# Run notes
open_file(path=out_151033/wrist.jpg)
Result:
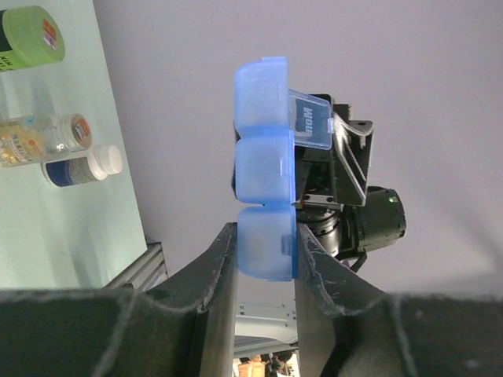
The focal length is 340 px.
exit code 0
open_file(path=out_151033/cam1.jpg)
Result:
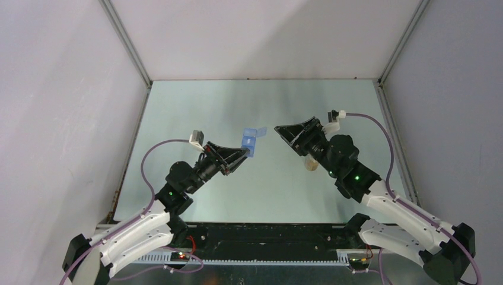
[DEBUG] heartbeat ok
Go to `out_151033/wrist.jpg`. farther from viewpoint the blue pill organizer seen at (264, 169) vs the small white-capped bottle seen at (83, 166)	the small white-capped bottle
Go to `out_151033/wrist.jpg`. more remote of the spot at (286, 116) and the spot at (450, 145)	the spot at (450, 145)
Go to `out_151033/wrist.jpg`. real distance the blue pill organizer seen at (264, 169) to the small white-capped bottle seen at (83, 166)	39.2 cm
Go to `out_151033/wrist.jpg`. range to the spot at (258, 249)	12.4 cm
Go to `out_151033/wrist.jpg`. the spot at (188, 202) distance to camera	82.4 cm
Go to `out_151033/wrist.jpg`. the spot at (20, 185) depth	41.1 cm
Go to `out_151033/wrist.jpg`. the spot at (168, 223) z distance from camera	83.2 cm
